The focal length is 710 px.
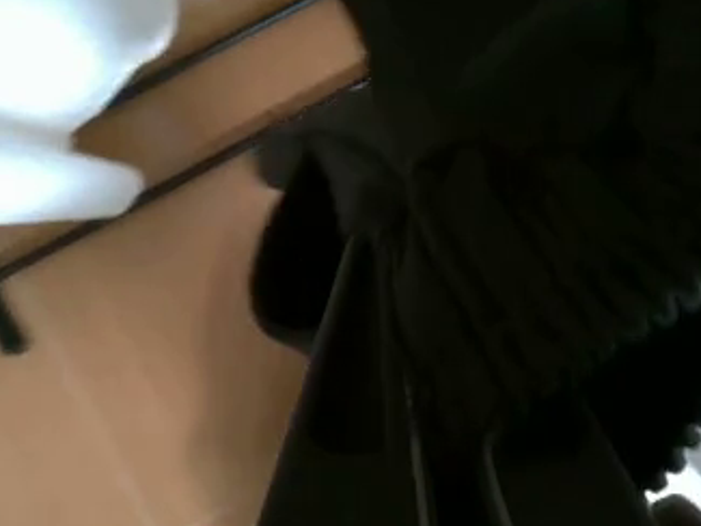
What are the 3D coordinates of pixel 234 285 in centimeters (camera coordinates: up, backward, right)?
(-3.6, -113.9, -18.8)

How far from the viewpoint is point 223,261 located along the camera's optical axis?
1.14 meters

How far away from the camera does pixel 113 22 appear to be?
703 millimetres

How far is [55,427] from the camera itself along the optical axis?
3.690 ft

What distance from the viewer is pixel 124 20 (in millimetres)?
715

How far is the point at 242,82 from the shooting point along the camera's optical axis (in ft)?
3.74

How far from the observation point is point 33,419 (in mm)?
1125

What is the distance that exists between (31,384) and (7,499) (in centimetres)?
18.5

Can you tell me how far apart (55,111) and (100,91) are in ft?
0.22

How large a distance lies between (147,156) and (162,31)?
1.222 feet

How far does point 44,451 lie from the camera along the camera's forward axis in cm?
112.3

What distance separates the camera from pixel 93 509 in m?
1.12

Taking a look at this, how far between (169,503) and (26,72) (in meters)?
0.73

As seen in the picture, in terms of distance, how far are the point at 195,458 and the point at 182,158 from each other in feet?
1.57

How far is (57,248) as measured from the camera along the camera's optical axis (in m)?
1.13

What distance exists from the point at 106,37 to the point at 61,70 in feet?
0.19

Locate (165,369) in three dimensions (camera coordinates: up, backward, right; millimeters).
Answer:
(-169, -1130, -296)

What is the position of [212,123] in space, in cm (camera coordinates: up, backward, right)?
(22.3, -113.7, -22.2)
